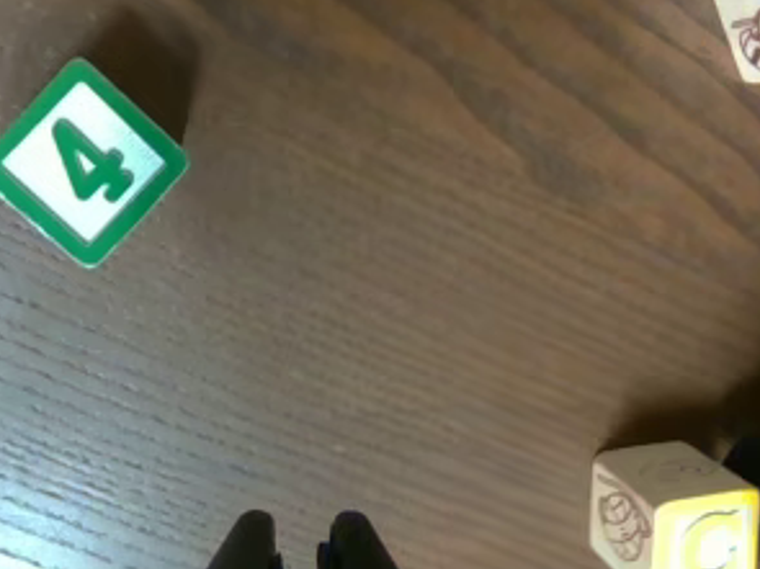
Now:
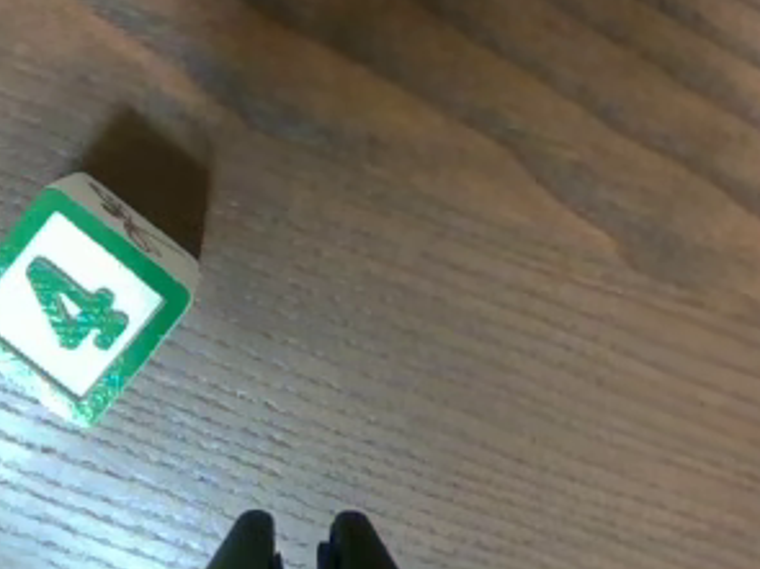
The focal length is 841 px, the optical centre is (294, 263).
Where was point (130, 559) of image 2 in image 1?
[101, 407]
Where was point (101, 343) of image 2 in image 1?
[110, 196]
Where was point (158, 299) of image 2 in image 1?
[160, 162]
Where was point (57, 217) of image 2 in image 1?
[81, 85]
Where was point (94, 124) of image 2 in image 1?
[97, 22]
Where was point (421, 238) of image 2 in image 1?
[366, 143]
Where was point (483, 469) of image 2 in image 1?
[404, 344]
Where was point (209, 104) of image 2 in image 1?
[199, 13]
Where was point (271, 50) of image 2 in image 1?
out of view
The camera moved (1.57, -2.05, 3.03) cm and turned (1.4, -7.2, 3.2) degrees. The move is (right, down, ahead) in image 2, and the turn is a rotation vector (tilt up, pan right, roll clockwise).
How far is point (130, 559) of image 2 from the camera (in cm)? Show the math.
Match in image 1: (101, 407)
Lens distortion: small
Without the rotation = (101, 407) rotated by (-1.4, 7.2, -3.2) degrees = (218, 433)
Shift in y = 433 - 559 = -126 px
Pixels from centre = 433 - 263 = 170 px
Depth = (focal length · move down - pixels from centre · move ahead) / shift = (841 · (-2.05) - 170 · 3.03) / (-126) = (-1724.05 - 515.1) / (-126) = -2239.15 / (-126) = 17.8 cm
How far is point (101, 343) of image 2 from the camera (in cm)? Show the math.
Match in image 1: (110, 196)
Lens distortion: small
Without the rotation = (110, 196) rotated by (-1.4, 7.2, -3.2) degrees = (216, 225)
Shift in y = 225 - 343 = -118 px
Pixels from centre = 225 - 263 = -38 px
Depth = (focal length · move down - pixels from centre · move ahead) / shift = (841 · (-2.05) - (-38) · 3.03) / (-118) = (-1724.05 - (-115.14)) / (-118) = -1608.91 / (-118) = 13.6 cm
